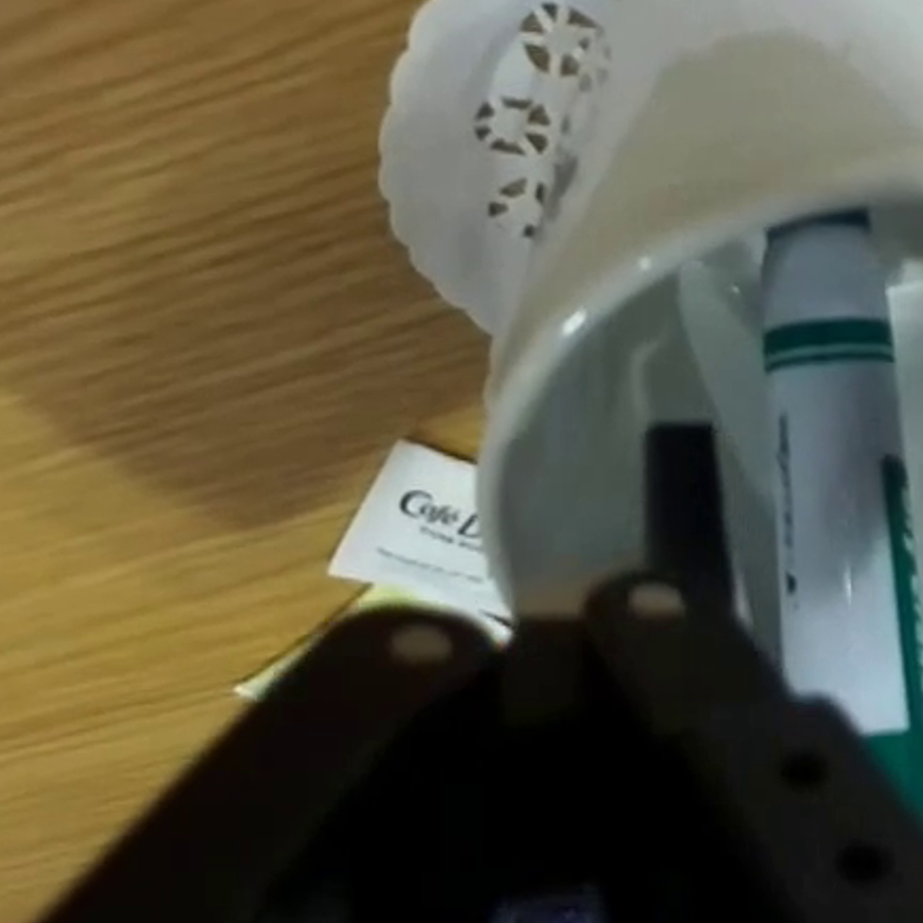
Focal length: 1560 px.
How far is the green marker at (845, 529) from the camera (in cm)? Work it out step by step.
Real size ≈ 1.7 cm
Endpoints: (775, 537), (910, 523)
Size in pixels = √((910 − 775)² + (537 − 523)²) = 136 px
Distance from the camera = focal length × real size / size in pixels = 1560 × 1.7 / 136 = 19.5 cm
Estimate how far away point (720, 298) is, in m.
0.23
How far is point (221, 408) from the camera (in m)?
0.28
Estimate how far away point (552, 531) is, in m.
0.18
